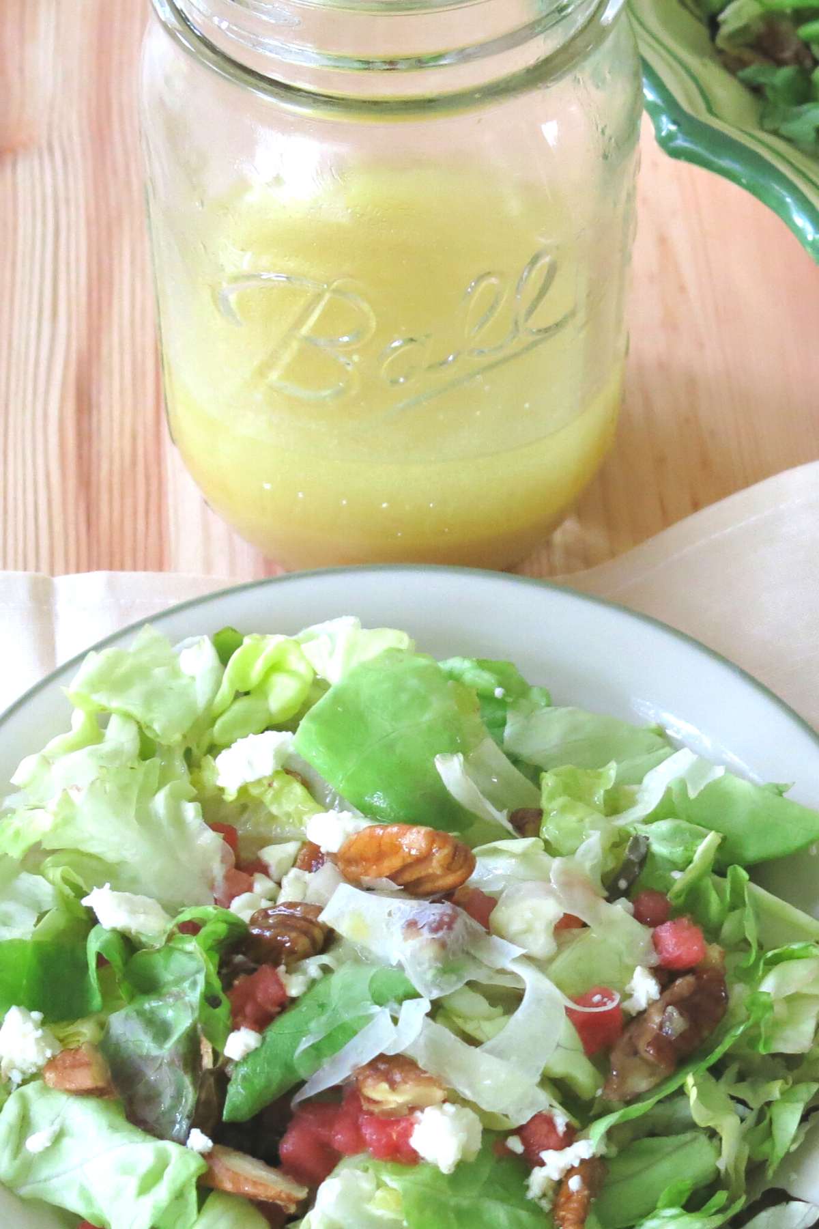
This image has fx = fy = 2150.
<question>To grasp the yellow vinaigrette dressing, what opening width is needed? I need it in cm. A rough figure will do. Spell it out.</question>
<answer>nine centimetres</answer>
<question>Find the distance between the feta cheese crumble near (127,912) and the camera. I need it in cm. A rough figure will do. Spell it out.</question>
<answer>thirty-six centimetres</answer>
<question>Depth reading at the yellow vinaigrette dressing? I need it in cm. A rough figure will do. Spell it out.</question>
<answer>forty centimetres</answer>
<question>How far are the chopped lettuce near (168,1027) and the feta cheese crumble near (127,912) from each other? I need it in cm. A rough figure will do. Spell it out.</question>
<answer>two centimetres</answer>
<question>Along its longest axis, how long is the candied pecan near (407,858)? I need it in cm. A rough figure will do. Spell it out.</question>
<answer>two centimetres</answer>
